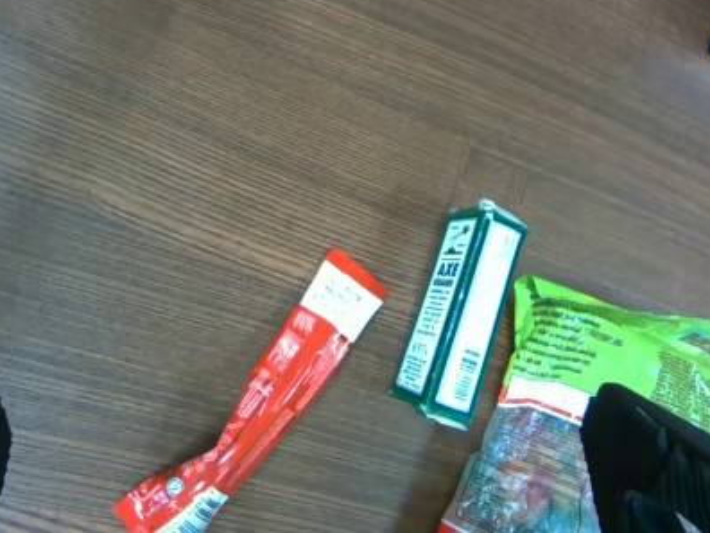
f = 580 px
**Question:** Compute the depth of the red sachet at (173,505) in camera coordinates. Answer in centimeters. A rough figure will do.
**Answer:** 24

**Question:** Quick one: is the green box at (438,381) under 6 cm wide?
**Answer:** Yes.

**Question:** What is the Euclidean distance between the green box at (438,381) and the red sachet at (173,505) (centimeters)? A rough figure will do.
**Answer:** 12

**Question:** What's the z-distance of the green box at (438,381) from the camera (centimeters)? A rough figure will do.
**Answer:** 25

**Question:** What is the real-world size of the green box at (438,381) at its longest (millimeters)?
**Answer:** 96

